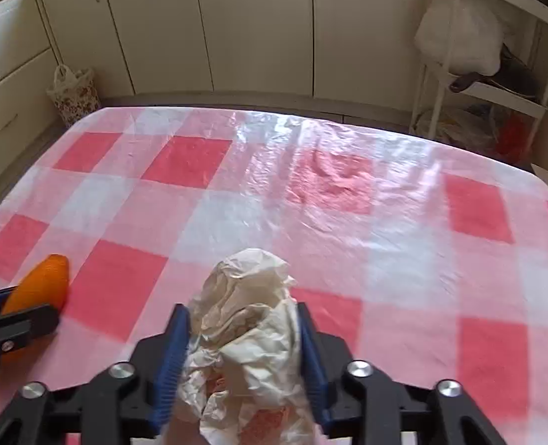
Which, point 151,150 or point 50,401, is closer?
point 50,401

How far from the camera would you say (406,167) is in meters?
0.209

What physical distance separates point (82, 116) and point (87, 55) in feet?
0.908

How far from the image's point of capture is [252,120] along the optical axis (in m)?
0.252

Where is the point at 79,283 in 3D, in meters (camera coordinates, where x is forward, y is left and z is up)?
(0.152, 0.114, -0.035)

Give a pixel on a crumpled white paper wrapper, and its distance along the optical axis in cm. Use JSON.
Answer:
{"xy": [250, 352], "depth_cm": 9.2}

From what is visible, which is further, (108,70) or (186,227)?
(108,70)

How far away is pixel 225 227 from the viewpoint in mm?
179

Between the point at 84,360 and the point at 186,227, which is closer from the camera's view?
the point at 84,360

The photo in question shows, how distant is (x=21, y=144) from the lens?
3.033 ft

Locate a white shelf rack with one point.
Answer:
[499,97]

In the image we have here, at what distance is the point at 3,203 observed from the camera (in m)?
0.201

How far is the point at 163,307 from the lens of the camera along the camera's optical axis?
0.145 metres

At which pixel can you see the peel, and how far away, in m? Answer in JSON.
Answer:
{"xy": [39, 285], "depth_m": 0.128}

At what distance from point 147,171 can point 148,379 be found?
178 millimetres

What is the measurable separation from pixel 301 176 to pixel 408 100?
2.915 ft

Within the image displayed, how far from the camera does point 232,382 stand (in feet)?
0.294

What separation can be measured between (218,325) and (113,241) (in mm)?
109

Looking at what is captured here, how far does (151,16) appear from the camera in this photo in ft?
2.772

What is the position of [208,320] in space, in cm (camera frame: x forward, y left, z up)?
(10.6, 2.4, -3.6)
